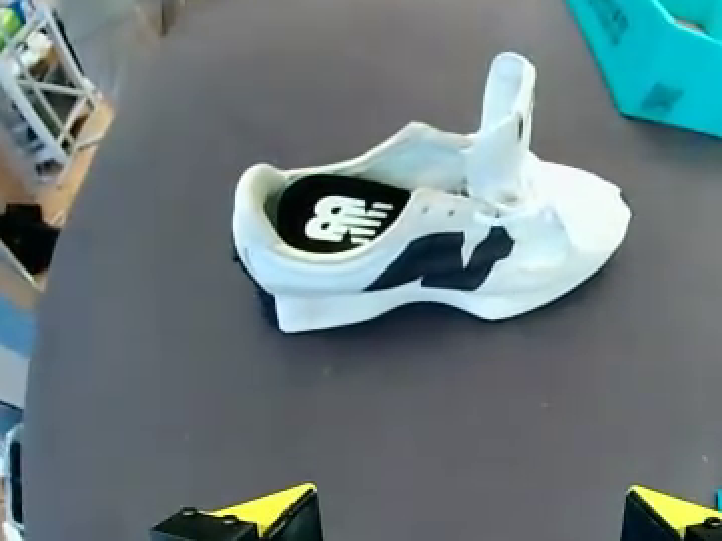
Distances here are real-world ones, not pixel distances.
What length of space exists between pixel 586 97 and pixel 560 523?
17.56 inches

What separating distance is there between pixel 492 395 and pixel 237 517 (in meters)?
0.235

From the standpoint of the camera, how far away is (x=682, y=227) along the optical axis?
0.323 metres

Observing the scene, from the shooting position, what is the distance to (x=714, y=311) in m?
0.280

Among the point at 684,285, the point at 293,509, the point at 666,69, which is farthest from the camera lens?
the point at 666,69

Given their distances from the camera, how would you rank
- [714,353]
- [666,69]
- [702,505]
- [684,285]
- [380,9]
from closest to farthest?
[702,505] < [714,353] < [684,285] < [666,69] < [380,9]

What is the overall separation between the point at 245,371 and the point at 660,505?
0.287 m

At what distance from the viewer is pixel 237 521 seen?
0.075m

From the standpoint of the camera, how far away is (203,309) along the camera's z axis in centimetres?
33.7

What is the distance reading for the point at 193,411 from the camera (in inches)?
11.75

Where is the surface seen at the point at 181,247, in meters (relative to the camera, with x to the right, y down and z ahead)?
(-0.168, -0.026, 0.369)

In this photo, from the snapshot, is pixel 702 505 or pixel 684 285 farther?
pixel 684 285

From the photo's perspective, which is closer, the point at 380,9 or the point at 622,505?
the point at 622,505

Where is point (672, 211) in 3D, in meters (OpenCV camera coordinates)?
(0.300, -0.072, 0.333)

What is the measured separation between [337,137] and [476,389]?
0.891ft

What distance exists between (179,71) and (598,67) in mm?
560

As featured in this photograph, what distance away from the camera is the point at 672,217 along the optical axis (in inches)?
12.96

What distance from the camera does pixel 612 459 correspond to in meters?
0.241

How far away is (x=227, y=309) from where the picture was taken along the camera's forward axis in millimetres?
333

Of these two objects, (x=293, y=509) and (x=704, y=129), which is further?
(x=704, y=129)

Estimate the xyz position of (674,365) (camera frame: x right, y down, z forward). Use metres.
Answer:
(0.250, 0.071, 0.265)

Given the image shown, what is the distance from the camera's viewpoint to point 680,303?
0.946ft

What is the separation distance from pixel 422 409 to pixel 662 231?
0.921ft
